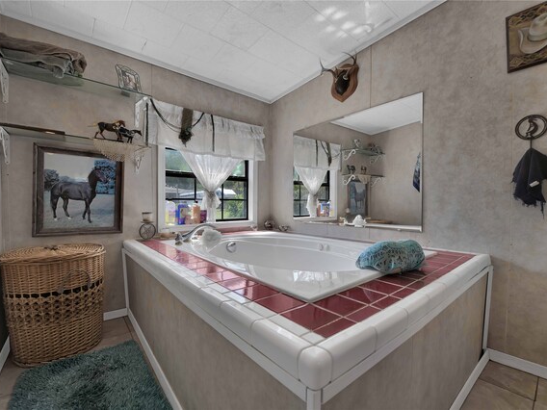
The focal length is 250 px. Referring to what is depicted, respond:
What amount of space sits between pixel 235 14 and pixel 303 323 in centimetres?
200

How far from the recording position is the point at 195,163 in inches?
103

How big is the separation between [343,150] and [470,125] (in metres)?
0.99

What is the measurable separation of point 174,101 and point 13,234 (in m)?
1.63

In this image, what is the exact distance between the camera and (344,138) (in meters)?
2.33

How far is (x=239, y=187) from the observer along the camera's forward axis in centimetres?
304

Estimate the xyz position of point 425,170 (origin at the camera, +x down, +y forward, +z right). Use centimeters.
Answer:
(-25, 178, 109)

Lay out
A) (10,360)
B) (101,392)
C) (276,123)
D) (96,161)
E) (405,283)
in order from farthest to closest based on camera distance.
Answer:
(276,123) → (96,161) → (10,360) → (101,392) → (405,283)

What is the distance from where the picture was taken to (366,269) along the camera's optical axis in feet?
3.76

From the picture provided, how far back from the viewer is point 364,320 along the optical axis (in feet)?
2.29

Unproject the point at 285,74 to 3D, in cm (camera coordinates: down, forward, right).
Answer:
(-132, 254, 13)

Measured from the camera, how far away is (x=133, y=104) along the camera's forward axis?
7.35 feet

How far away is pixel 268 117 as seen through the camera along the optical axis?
3185mm

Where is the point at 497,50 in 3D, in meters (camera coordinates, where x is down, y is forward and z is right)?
(-0.92, 1.46, 1.33)

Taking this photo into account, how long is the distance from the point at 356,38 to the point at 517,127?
4.25ft

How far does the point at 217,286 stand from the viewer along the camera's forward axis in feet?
3.22

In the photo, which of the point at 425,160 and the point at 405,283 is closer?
the point at 405,283

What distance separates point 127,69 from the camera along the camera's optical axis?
2091 mm

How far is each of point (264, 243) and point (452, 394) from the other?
170 cm

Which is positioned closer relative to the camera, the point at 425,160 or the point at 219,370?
the point at 219,370

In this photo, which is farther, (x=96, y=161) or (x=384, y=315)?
(x=96, y=161)

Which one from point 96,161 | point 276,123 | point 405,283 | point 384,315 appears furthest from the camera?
point 276,123

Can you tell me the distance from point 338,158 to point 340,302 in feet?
5.98
